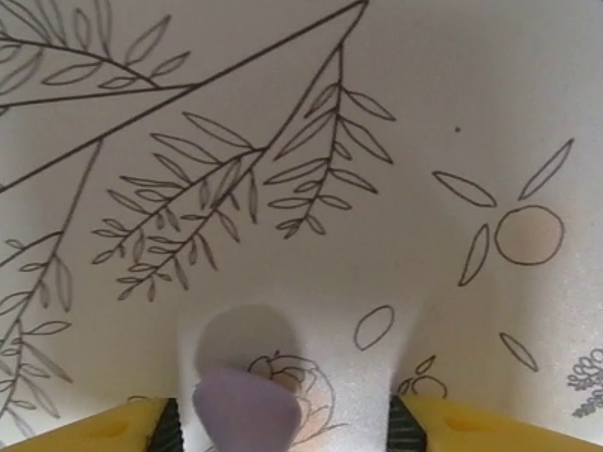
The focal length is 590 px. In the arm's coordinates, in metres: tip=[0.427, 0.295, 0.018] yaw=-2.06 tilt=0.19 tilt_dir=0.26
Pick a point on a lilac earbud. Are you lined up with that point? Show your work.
Lilac earbud: pixel (242, 433)
Where the gripper would land: (286, 422)
Offset right in the image ≈ -0.005 m
Offset up in the image ≈ 0.005 m
Image right, in the arm's axes = (cos(yaw), sin(yaw)) = (cos(-2.06), sin(-2.06)) = (-0.470, -0.883)
Image up, in the arm's axes = (-sin(yaw), cos(yaw)) = (0.883, -0.470)
Move = offset right × image right + offset up × image up = -0.005 × (-0.470, -0.883) + 0.005 × (0.883, -0.470) = (0.007, 0.002) m
New position = tip + move = (0.427, 0.295) + (0.007, 0.002) = (0.434, 0.297) m
Distance to move = √(0.007² + 0.002²) = 0.007 m
Lined up (within 0.02 m)? 0.007 < 0.02, so yes
